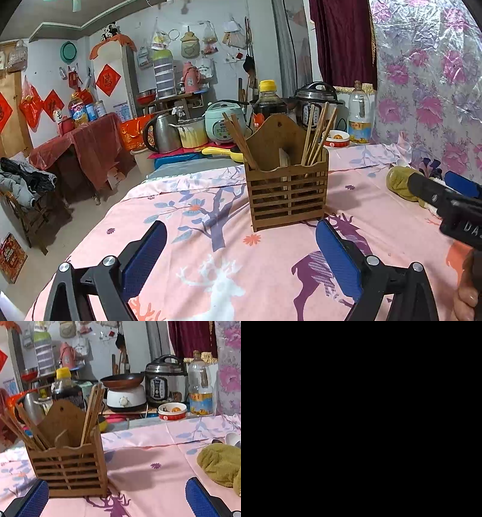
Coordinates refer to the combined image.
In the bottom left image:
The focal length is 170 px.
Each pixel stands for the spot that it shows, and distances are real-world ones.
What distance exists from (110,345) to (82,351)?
1.321 ft

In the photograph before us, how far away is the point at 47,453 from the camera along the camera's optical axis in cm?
29.2

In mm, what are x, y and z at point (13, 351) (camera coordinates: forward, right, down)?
(1969, -1544, -1015)

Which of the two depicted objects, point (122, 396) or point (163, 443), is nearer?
point (163, 443)

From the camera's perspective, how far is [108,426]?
30.28 inches

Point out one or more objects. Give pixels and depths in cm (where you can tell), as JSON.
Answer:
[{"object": "pressure cooker", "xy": [165, 384], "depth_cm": 85.3}, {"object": "pan", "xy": [123, 380]}, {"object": "pink deer-print tablecloth", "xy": [158, 503], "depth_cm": 26.6}, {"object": "slatted wooden utensil holder", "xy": [69, 469], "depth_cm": 29.8}]

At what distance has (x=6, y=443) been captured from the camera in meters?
1.79

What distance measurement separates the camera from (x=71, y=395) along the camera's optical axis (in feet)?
1.17

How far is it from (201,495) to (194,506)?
11mm

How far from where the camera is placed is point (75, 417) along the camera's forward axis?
33.6cm

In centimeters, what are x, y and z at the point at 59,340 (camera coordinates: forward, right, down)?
(216.6, -88.4, -116.8)

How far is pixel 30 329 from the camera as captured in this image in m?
2.08

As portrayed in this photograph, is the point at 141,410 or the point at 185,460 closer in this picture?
the point at 185,460

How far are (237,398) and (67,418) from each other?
1.913 feet

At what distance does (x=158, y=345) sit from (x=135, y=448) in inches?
78.12

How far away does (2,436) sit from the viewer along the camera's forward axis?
1738mm

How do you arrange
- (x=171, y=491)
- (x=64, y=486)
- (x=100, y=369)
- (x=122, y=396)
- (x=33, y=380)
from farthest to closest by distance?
1. (x=100, y=369)
2. (x=33, y=380)
3. (x=122, y=396)
4. (x=64, y=486)
5. (x=171, y=491)

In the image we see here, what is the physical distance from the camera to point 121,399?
884 mm
